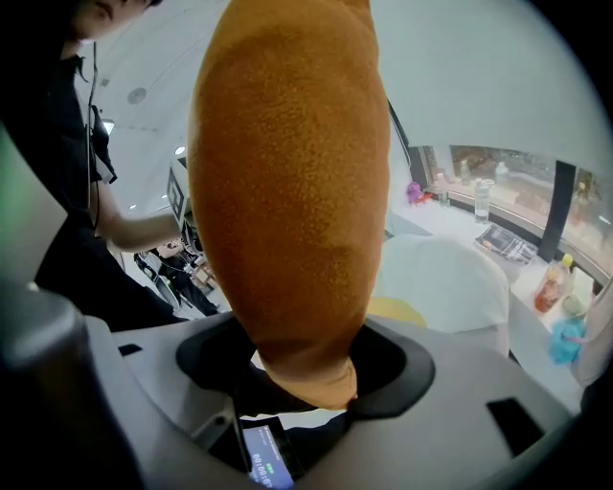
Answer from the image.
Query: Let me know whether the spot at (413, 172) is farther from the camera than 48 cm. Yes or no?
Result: yes
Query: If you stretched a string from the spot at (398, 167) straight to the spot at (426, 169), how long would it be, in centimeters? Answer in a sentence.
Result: The distance from the spot at (398, 167) to the spot at (426, 169) is 24.4 cm.
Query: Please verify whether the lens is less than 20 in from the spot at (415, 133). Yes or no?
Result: no
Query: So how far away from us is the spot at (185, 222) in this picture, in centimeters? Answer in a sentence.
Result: The spot at (185, 222) appears at a camera distance of 14.8 cm.
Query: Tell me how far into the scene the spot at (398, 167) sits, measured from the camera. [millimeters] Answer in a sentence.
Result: The estimated depth of the spot at (398, 167) from the camera is 864 mm.
